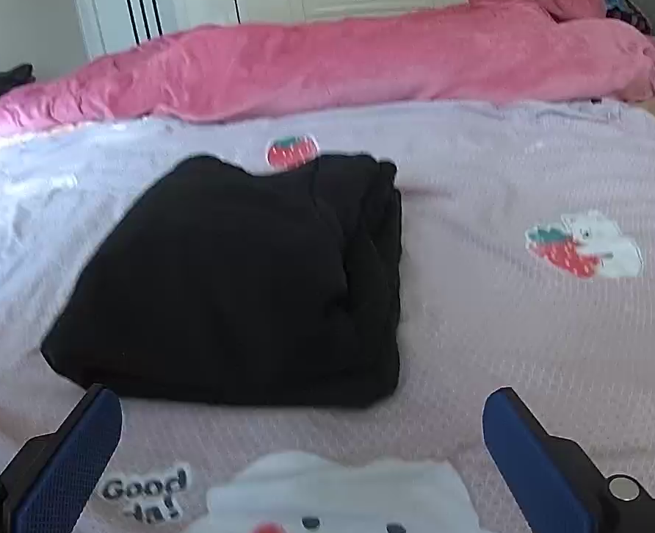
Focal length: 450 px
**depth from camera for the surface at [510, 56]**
0.561 metres.

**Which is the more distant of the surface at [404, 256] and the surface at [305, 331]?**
The surface at [404, 256].

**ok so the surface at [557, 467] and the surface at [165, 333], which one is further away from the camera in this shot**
The surface at [165, 333].

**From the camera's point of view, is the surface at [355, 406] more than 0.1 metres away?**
Yes.

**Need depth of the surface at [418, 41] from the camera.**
0.561 metres.

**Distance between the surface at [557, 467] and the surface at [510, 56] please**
0.635 metres.

